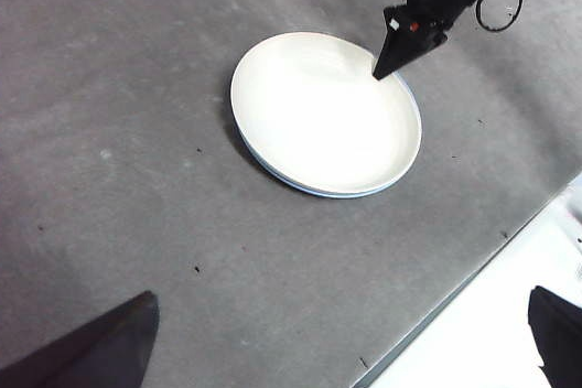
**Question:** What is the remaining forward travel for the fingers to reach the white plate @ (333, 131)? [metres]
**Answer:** 0.414 m.

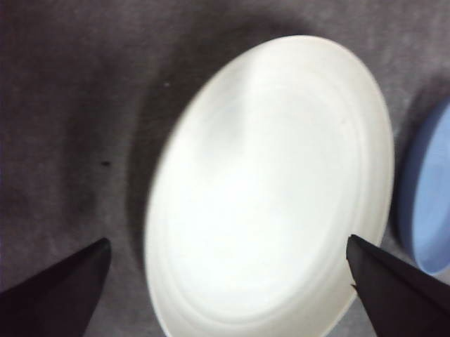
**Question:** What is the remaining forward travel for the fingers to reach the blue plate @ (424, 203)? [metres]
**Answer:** 0.205 m.

